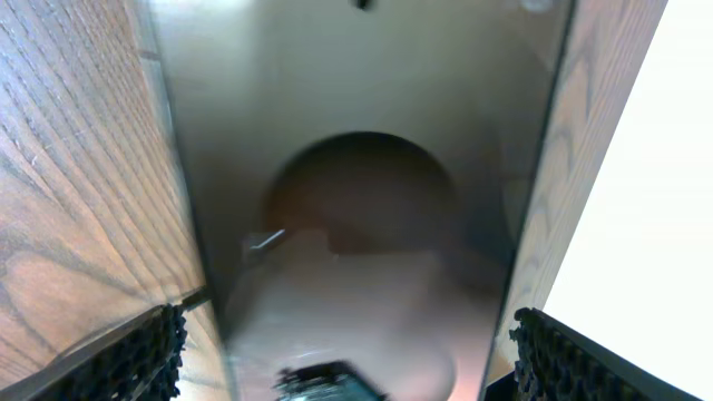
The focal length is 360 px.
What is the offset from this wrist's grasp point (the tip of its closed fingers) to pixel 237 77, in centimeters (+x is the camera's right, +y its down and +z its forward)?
(-7.1, -10.7, 11.9)

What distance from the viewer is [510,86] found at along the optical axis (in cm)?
32.0

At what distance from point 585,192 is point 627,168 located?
6.7 cm

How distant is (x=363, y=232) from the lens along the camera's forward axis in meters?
0.34

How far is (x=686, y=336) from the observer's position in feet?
1.57

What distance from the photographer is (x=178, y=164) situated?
0.756 ft

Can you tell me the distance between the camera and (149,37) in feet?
0.60

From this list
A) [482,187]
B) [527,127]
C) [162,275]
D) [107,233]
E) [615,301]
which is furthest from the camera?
[615,301]

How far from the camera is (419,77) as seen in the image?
0.892 ft

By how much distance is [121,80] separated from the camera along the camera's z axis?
189mm

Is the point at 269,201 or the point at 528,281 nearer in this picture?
the point at 269,201

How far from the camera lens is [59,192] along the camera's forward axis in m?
0.21

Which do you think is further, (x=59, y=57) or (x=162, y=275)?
(x=162, y=275)

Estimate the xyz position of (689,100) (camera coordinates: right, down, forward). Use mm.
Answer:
(337, -103, 367)

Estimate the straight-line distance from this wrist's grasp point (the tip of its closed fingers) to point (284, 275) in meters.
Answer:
0.25

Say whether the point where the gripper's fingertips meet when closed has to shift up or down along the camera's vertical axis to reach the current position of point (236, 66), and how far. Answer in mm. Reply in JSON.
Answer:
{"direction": "up", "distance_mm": 112}

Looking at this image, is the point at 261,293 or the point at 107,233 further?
the point at 261,293

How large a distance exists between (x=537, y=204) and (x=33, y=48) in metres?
0.49

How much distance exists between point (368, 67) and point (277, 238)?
154mm

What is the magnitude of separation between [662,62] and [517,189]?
191 mm

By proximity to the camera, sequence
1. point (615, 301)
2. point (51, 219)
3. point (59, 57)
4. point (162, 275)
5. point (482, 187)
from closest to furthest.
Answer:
point (59, 57)
point (51, 219)
point (162, 275)
point (482, 187)
point (615, 301)

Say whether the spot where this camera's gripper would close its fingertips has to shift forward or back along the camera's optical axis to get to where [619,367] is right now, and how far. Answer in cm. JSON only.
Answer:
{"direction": "back", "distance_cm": 3.0}

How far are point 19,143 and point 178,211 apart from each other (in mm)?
90

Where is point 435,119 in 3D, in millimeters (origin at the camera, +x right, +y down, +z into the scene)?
(63, -68, 303)

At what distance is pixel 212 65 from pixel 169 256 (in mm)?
147

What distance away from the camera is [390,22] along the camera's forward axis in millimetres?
237

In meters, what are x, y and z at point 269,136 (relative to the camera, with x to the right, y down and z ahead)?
(-0.061, -0.044, 0.246)
